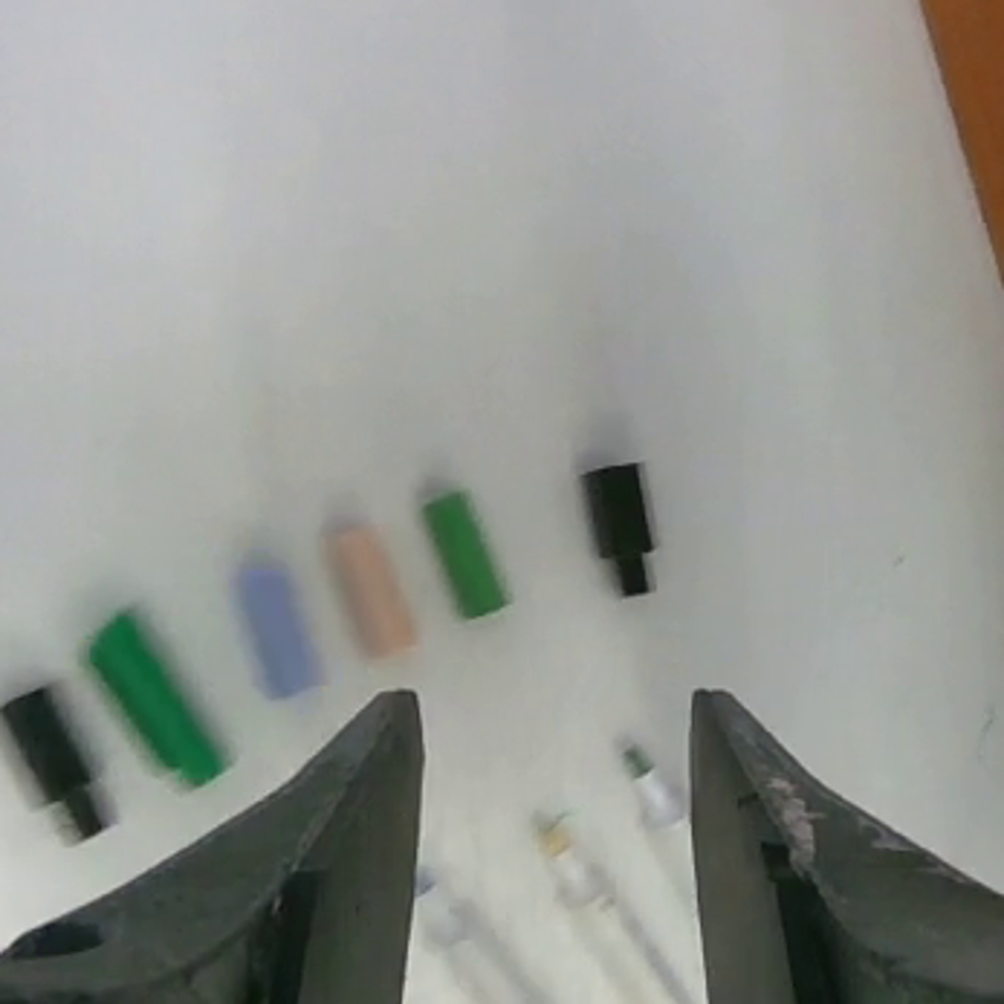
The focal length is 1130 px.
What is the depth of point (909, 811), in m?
0.32
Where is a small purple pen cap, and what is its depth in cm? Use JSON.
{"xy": [267, 585], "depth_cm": 25.5}
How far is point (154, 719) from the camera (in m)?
0.24
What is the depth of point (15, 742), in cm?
23.4
